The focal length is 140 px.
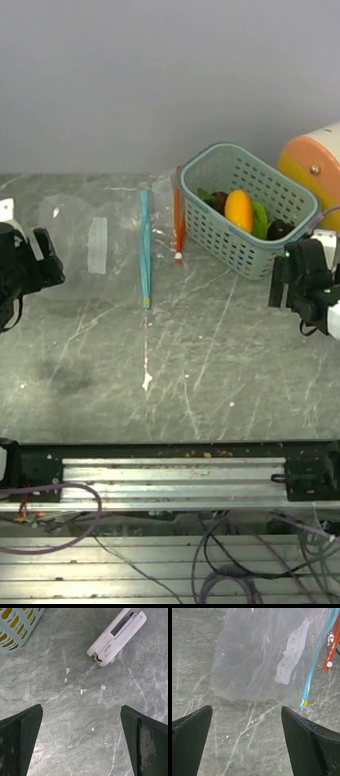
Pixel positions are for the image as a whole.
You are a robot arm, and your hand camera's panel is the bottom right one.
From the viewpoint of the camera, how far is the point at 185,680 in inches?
11.65

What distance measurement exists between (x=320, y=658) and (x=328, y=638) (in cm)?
6.2

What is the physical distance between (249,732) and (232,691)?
4.18 inches

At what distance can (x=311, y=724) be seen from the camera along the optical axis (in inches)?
3.70

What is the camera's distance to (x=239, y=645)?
342mm

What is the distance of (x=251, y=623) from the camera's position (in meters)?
0.36

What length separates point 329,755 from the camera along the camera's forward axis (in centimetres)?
6.0

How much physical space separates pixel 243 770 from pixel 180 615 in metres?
0.39

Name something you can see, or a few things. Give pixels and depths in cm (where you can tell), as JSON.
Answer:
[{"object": "white strip", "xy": [291, 653]}, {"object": "zip-top bag", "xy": [252, 674], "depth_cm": 34.3}]

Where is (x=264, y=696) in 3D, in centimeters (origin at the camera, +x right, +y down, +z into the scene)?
(2.2, 1.0, 34.6)

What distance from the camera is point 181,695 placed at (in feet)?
0.95

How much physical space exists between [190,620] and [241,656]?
14.4cm

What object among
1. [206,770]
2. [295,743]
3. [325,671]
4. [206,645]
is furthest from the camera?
[325,671]

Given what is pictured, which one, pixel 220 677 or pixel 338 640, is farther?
pixel 338 640

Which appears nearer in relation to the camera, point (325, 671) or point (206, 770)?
point (206, 770)

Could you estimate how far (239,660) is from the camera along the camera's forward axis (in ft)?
1.11

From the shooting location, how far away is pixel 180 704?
0.29 metres

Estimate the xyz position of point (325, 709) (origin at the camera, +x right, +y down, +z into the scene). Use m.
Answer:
(0.198, 0.050, 0.396)
